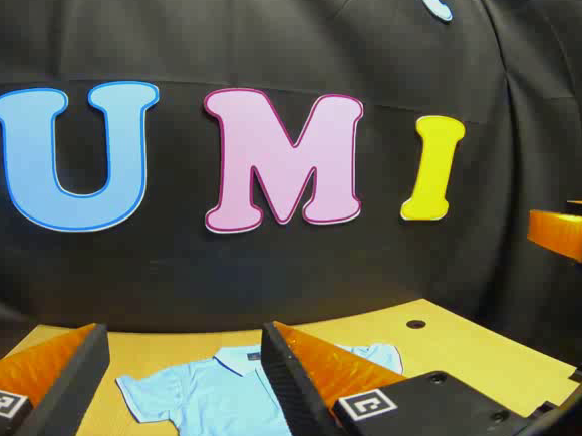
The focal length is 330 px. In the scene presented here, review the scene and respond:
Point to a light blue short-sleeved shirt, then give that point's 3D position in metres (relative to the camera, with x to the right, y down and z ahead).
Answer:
[231, 428], at (-0.058, 0.379, 0.404)

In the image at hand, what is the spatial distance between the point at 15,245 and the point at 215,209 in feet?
1.383

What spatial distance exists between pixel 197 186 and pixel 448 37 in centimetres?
85.4

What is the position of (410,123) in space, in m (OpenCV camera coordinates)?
(0.305, -0.241, 0.722)

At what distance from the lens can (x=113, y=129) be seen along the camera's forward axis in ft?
1.618

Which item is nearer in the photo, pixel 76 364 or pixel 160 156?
pixel 76 364

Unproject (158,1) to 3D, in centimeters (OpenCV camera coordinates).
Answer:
(-22.8, -48.5, 46.5)

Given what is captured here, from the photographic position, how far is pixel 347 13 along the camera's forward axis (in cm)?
61.0

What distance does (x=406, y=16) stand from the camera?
66.7 cm

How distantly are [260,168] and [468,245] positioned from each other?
714mm

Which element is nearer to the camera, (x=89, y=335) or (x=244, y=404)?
(x=89, y=335)

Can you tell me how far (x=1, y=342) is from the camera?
1.645ft

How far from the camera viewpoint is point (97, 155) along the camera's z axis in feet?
1.617

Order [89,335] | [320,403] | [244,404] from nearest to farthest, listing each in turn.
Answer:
[320,403] → [89,335] → [244,404]

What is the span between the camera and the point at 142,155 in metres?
0.525

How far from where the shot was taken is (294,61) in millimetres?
594

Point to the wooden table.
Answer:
(480, 357)

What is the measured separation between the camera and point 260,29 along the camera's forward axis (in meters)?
0.554

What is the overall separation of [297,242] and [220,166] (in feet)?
0.808
